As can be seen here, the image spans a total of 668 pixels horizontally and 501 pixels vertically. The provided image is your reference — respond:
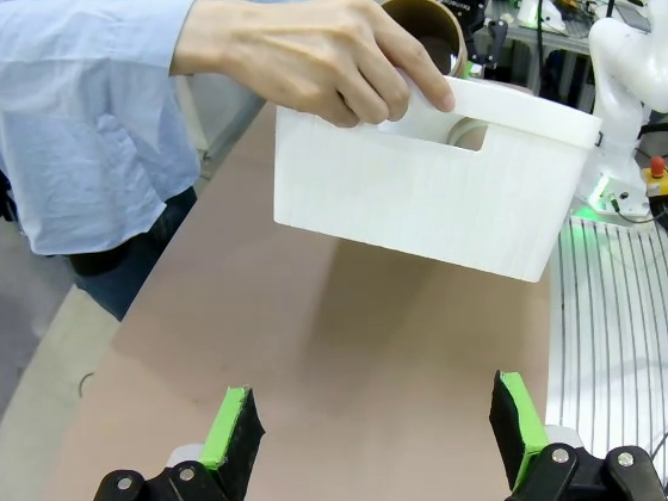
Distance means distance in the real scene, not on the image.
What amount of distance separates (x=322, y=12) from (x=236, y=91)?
8.014ft

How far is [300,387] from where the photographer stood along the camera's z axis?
0.511 metres

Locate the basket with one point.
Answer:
(425, 196)

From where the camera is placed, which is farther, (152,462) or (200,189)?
(200,189)

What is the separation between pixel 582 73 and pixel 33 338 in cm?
290.9

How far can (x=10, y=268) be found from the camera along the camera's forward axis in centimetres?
188.8

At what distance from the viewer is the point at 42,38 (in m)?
0.241

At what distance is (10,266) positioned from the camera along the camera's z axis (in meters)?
1.902

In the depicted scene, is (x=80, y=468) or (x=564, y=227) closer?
(x=80, y=468)

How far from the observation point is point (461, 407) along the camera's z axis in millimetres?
477

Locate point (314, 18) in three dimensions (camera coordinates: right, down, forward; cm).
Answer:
(-1.1, -13.4, 22.6)

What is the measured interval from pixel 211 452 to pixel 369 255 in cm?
54.7

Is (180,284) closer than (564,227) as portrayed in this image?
Yes

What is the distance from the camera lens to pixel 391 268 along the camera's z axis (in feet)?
2.030

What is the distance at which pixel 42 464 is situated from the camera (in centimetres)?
122.1

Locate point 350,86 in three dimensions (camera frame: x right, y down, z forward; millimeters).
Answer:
(9, -93, 235)

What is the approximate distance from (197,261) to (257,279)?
4.28 inches

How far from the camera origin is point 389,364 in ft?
1.715
